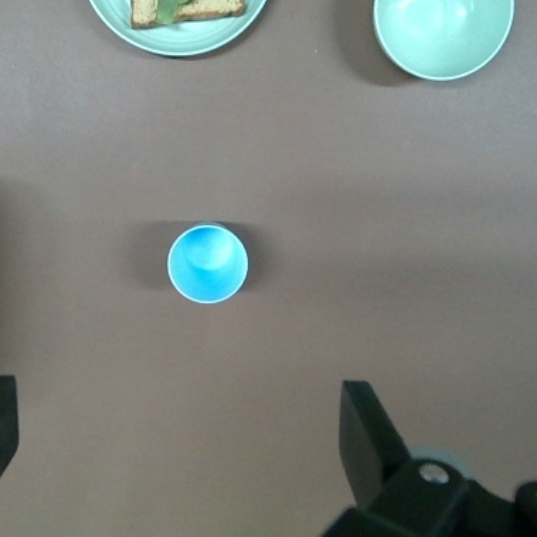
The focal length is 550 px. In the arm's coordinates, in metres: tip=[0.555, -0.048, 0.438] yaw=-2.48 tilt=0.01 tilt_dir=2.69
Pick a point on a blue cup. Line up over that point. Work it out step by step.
Blue cup: pixel (207, 259)
Going straight down, the gripper lands at: (202, 223)
Error right in the image ≈ 0.004 m
Error up in the image ≈ -0.044 m
Image right, in the arm's axes = (cos(yaw), sin(yaw)) = (cos(-2.48), sin(-2.48)) = (-0.789, -0.614)
Image up, in the arm's axes = (-sin(yaw), cos(yaw)) = (0.614, -0.789)
Move = error right × image right + error up × image up = 0.004 × (-0.789, -0.614) + (-0.044) × (0.614, -0.789) = (-0.030, 0.032) m
Target = tip + move = (0.555, -0.048) + (-0.030, 0.032) = (0.525, -0.016) m
Length of the move = √((-0.030)² + 0.032²) = 0.044 m
Lined up already (within 0.02 m)? 0.044 ≥ 0.02, so no
